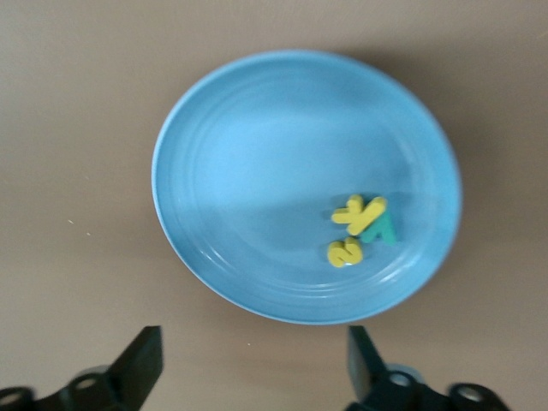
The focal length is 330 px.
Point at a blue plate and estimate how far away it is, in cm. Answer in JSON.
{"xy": [256, 154], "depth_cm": 22.2}
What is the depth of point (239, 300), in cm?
26.5
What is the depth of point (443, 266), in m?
0.244
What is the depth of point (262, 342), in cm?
32.4
